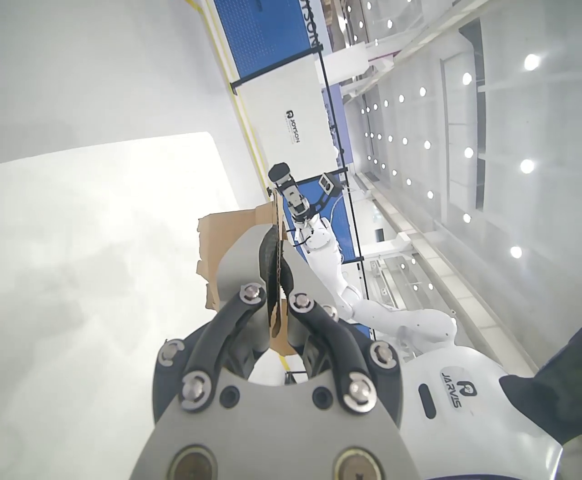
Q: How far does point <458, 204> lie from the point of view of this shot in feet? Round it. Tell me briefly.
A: The depth is 16 ft.
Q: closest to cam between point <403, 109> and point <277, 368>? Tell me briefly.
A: The closer one is point <277, 368>.
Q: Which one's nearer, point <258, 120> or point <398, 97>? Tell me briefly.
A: Should be point <258, 120>.
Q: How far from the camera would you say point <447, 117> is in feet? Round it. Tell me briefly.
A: Approximately 15 ft.
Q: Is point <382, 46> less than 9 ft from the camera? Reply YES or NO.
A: NO
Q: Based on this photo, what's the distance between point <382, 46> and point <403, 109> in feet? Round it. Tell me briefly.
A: 7 ft or so.
